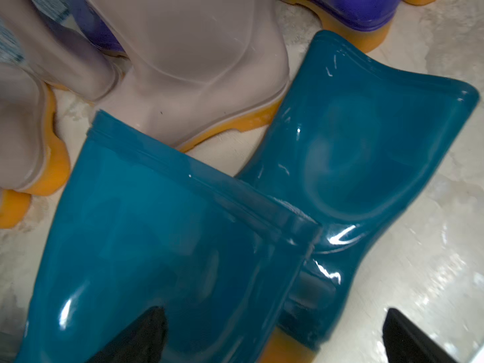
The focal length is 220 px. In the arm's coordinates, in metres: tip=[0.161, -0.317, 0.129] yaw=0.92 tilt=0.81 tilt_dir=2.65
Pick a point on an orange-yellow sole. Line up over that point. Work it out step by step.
Orange-yellow sole: at (366, 40)
Going straight down, the gripper lands at: (283, 311)
Error right in the image ≈ 0.088 m
Error up in the image ≈ 0.246 m
Image right, in the arm's axes = (cos(yaw), sin(yaw)) = (cos(0.92), sin(0.92)) = (0.606, 0.796)
Image up, in the arm's axes = (-sin(yaw), cos(yaw)) = (-0.796, 0.606)
Move = error right · image right + error up · image up = 0.088 · (0.606, 0.796) + 0.246 · (-0.796, 0.606) = (-0.142, 0.219) m
Target = tip + move = (0.161, -0.317) + (-0.142, 0.219) = (0.019, -0.098) m
Distance to move = √((-0.142)² + 0.219²) = 0.261 m
Already lined up (within 0.02 m)? 0.261 ≥ 0.02, so no
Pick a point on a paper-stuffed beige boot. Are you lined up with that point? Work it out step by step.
Paper-stuffed beige boot: at (204, 82)
Going straight down, the gripper lands at: (283, 311)
Error right in the image ≈ -0.071 m
Error up in the image ≈ 0.172 m
Image right, in the arm's axes = (cos(yaw), sin(yaw)) = (cos(0.92), sin(0.92)) = (0.606, 0.796)
Image up, in the arm's axes = (-sin(yaw), cos(yaw)) = (-0.796, 0.606)
Move = error right · image right + error up · image up = -0.071 · (0.606, 0.796) + 0.172 · (-0.796, 0.606) = (-0.180, 0.048) m
Target = tip + move = (0.161, -0.317) + (-0.180, 0.048) = (-0.019, -0.269) m
Distance to move = √((-0.180)² + 0.048²) = 0.186 m
Lined up (within 0.02 m)? 0.186 ≥ 0.02, so no
